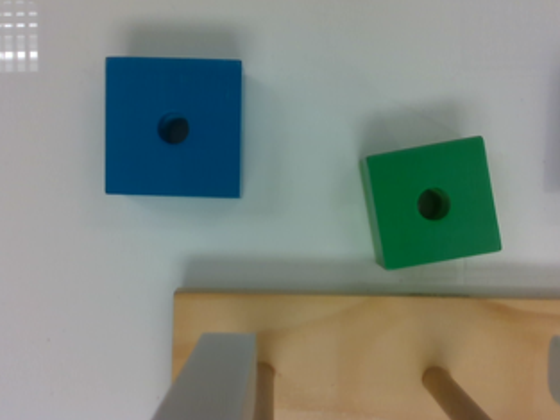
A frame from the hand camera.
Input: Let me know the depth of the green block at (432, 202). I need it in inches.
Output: about 11.8 inches
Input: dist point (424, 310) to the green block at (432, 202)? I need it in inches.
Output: about 2.3 inches
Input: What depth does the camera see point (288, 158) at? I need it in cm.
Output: about 30.6 centimetres
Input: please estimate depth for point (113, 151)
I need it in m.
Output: about 0.278 metres
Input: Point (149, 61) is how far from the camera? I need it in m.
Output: about 0.276 metres
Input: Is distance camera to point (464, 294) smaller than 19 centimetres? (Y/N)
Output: N
